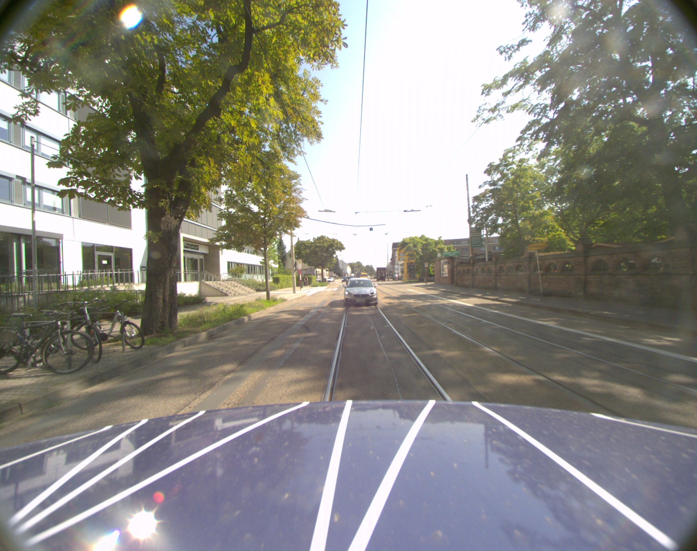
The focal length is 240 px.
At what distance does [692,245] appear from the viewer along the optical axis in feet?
25.4

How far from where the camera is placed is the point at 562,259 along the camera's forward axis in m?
12.5

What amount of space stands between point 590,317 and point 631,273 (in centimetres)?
328

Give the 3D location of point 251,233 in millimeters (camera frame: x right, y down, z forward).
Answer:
(-5938, -2728, 14804)

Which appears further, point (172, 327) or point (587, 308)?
point (587, 308)

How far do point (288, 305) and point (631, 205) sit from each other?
1884 cm

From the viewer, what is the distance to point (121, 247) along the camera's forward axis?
1836 centimetres

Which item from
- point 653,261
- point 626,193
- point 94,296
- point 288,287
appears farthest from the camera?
point 288,287

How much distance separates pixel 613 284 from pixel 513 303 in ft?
11.9

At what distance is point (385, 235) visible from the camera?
24.1 m

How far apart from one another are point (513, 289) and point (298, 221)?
14.8 metres

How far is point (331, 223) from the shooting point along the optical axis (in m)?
23.7

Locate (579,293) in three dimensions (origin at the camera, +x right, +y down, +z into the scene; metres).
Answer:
(10.71, 0.70, 11.41)

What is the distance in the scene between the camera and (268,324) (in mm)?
9403

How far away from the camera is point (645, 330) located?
22.3 ft

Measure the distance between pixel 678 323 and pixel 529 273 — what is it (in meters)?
8.08

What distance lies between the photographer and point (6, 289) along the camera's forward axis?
1059cm

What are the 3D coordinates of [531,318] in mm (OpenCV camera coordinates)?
(6507, 1446, 8756)

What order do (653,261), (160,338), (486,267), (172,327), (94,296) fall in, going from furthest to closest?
(486,267), (94,296), (653,261), (172,327), (160,338)

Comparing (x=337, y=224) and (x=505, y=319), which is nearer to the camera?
(x=505, y=319)

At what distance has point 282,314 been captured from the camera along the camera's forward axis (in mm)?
11774

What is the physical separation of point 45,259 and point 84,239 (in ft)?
6.85

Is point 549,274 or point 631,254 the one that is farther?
point 549,274
